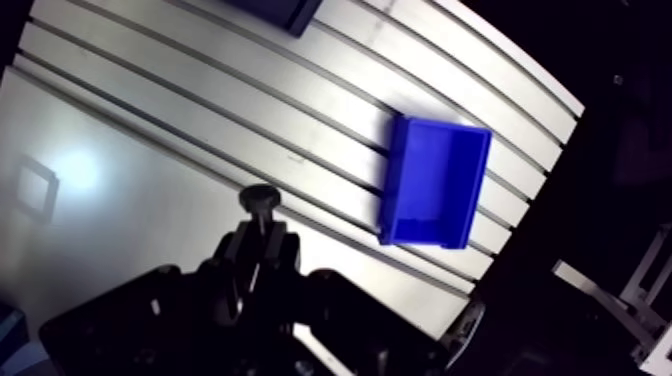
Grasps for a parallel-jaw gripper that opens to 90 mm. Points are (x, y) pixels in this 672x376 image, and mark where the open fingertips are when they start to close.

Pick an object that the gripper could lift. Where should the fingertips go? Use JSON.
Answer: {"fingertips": [[381, 178], [407, 180]]}

